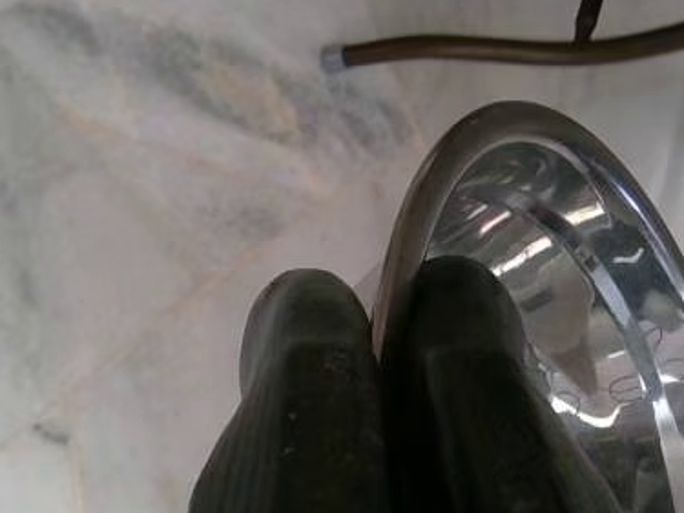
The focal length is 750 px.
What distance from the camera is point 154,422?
25.40 inches

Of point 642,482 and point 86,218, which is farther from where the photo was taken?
point 86,218

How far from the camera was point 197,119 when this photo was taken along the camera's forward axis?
699 mm

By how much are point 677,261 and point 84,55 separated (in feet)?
2.07

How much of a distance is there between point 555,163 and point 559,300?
0.121 ft

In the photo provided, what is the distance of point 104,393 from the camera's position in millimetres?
643

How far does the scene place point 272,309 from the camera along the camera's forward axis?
87 millimetres

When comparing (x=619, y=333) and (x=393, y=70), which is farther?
(x=393, y=70)

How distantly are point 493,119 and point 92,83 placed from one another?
2.070ft

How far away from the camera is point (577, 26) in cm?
64.3

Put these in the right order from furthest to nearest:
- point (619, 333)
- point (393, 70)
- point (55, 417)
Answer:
point (393, 70), point (55, 417), point (619, 333)

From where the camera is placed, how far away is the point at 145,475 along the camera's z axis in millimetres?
637

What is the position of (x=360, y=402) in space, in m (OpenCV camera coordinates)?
(0.002, 0.013, 0.066)

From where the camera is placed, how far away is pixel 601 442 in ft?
0.62

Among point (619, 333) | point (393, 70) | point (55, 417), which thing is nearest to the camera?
point (619, 333)

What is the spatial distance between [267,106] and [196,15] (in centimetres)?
11.4

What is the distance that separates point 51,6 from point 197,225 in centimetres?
25.1

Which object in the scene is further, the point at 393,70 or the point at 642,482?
the point at 393,70

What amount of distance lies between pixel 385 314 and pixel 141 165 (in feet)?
2.06

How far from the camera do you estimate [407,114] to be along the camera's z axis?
74.0cm

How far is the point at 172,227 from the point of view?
0.68m

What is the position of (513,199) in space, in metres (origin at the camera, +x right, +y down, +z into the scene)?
(0.037, -0.012, 0.164)

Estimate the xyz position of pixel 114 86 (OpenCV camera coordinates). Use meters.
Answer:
(-0.212, -0.158, 0.692)
